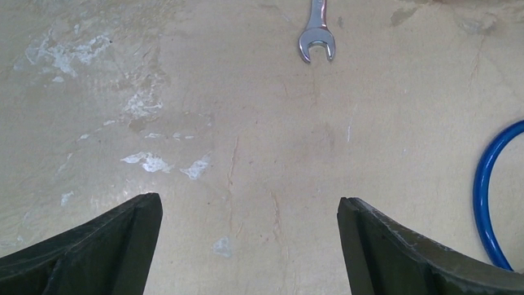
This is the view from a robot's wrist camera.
the silver spanner left/right of gripper: Right.
the silver spanner forward distance from tips along the approach axis: 21.1 cm.
